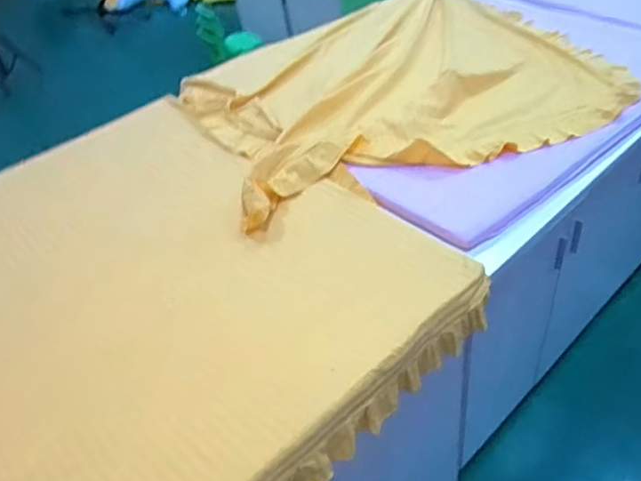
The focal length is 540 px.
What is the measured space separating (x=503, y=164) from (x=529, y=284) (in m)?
0.32

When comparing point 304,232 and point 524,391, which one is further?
point 524,391

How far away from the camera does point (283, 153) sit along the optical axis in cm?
131.1

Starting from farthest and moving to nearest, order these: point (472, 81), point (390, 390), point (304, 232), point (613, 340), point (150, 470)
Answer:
point (613, 340) > point (472, 81) > point (304, 232) > point (390, 390) > point (150, 470)

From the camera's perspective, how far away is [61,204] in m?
1.35

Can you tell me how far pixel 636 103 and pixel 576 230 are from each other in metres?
0.35

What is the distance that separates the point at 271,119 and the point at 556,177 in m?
0.76

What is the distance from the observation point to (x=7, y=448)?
0.87m

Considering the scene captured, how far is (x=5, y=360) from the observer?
102.7 centimetres

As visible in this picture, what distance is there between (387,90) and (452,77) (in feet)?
0.61

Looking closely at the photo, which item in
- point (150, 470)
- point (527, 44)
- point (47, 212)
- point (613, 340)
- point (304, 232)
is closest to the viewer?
point (150, 470)

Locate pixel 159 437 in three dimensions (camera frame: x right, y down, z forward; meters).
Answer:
(-0.250, 0.308, 0.847)

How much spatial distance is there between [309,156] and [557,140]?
59.0cm

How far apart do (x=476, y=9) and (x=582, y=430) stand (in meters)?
1.50

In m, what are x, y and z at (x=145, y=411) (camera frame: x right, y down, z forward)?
(-0.283, 0.278, 0.887)

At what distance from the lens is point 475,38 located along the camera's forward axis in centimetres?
176.1

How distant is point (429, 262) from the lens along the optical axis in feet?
3.42

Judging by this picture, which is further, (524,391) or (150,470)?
(524,391)

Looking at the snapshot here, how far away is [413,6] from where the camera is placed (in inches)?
79.72

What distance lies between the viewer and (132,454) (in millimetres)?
833

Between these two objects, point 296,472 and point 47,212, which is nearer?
point 296,472

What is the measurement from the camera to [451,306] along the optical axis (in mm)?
947

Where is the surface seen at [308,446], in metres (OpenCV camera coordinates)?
(-0.019, 0.315, 0.811)
